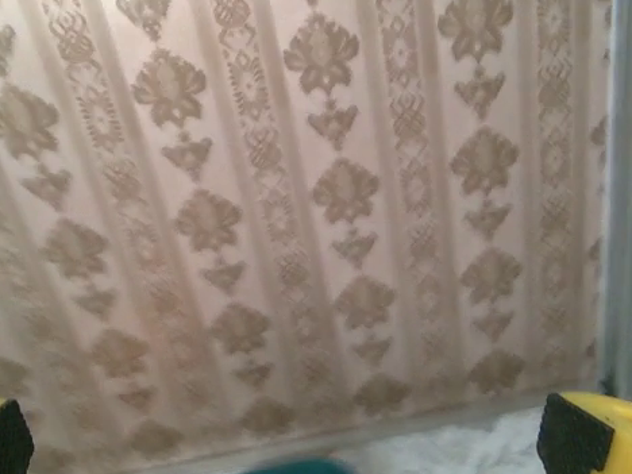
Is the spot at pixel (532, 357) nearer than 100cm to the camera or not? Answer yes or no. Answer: yes
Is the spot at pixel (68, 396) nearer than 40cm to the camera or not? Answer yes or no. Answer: no
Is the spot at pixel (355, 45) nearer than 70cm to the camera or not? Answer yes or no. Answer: yes
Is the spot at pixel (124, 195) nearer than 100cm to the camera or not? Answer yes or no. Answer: yes
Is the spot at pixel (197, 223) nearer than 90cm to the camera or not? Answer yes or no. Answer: yes
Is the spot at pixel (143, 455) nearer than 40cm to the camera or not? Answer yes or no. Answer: no
